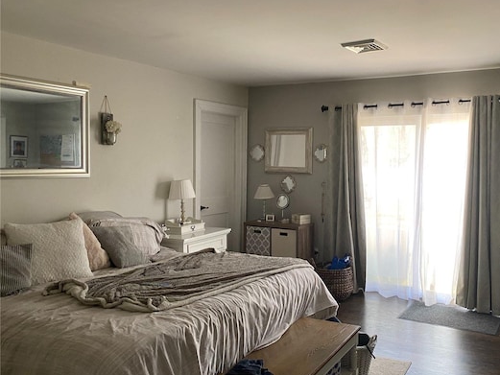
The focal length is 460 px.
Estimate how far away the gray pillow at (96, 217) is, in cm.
389.6
